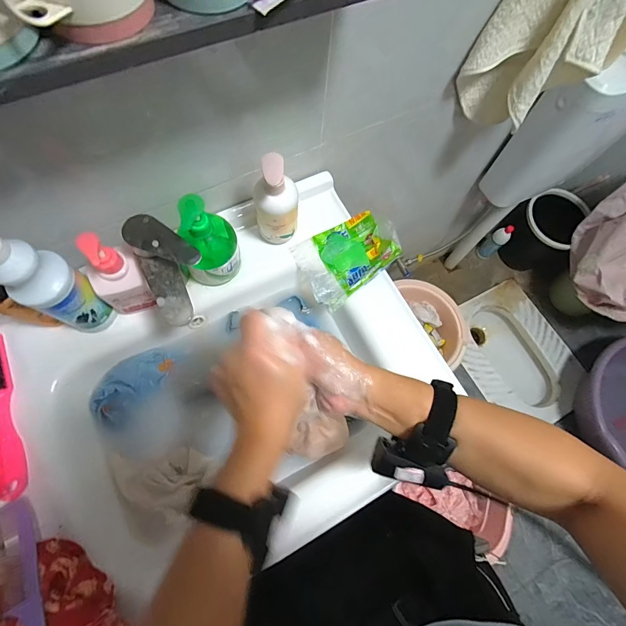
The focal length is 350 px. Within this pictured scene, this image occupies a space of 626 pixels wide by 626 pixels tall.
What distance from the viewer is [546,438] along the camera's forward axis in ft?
0.916

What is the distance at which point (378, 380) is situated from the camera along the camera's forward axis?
1.008 ft

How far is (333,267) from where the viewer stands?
562 millimetres

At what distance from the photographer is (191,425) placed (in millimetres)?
516

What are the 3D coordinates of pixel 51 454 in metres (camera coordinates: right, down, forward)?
(-0.340, 0.185, 0.455)

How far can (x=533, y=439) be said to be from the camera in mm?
278

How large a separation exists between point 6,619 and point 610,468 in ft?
1.927

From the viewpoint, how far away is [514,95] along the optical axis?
1.805ft

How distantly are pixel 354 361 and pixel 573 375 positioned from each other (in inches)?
57.51

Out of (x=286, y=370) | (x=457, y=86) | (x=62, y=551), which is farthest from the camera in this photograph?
(x=457, y=86)

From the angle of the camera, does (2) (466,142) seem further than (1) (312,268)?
Yes

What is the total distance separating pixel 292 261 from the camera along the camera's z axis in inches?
22.81

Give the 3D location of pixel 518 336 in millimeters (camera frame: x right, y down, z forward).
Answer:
(857, 99, 1452)

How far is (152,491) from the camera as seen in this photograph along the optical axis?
48.1 centimetres

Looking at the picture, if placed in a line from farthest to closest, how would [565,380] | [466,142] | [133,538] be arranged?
[565,380], [466,142], [133,538]

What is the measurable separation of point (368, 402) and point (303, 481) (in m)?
0.231

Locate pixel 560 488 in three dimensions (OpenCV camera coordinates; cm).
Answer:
(18.3, 12.9, 25.8)

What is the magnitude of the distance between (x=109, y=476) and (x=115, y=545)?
8.5 centimetres

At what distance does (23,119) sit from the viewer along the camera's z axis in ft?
1.330

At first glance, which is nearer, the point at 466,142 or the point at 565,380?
the point at 466,142

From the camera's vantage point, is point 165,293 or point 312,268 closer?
point 165,293

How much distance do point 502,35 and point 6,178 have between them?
675mm

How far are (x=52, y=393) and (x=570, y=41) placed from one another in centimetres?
86.9
